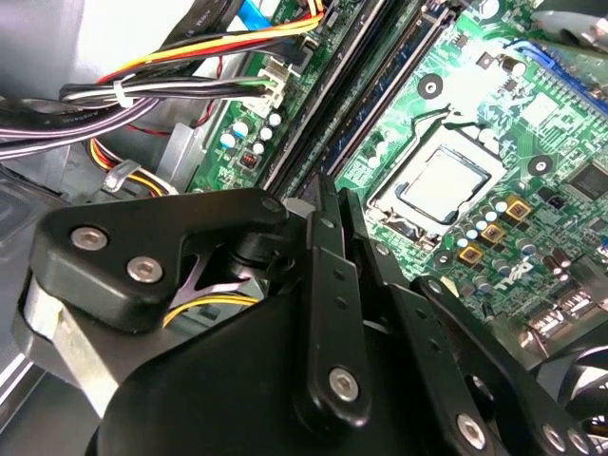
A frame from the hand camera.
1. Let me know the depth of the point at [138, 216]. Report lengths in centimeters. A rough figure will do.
It's roughly 9 cm from the lens.
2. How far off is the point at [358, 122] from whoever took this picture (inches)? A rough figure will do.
The camera is 7 in from the point at [358, 122].
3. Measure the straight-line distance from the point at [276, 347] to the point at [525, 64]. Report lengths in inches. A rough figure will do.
~7 in
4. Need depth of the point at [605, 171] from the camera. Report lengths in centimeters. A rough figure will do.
The camera is 20 cm from the point at [605, 171].
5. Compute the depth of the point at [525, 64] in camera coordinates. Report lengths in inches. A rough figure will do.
The point at [525, 64] sits about 7 in away.
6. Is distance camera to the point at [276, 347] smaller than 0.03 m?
No.
